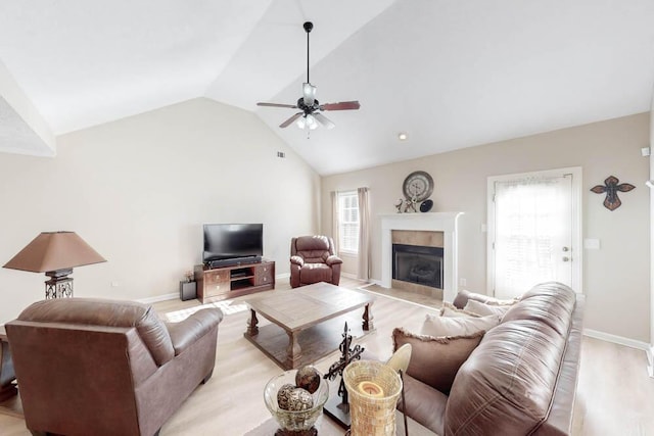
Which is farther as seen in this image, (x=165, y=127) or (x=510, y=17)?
(x=165, y=127)

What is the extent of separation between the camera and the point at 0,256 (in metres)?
3.26

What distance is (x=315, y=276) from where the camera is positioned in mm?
4594

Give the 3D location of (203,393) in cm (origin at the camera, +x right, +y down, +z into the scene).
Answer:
(-99, 142, 209)

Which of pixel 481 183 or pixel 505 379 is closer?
pixel 505 379

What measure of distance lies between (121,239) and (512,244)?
19.2ft

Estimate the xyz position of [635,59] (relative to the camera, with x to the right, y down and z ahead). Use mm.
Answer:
(2868, -1474, 2404)

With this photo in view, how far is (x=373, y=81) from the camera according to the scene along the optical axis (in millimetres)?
3562

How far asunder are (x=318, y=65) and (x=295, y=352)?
3585 millimetres

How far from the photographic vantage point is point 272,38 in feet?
9.78

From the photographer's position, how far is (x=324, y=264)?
485cm

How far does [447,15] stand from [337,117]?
2.24 metres

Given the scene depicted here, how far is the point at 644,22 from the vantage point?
7.03 feet

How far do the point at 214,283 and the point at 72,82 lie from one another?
3.07m

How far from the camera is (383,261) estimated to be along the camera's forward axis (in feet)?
17.1

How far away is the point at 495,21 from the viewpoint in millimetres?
2430

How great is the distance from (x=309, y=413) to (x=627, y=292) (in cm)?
397

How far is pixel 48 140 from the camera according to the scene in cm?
316

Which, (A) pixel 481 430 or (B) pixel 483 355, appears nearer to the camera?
(A) pixel 481 430

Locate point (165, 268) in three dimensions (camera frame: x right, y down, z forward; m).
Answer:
(-2.75, 0.85, 4.38)

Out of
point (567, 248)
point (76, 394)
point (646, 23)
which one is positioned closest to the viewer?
point (76, 394)

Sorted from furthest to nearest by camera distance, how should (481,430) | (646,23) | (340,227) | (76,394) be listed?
1. (340,227)
2. (646,23)
3. (76,394)
4. (481,430)

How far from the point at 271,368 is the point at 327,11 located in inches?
139
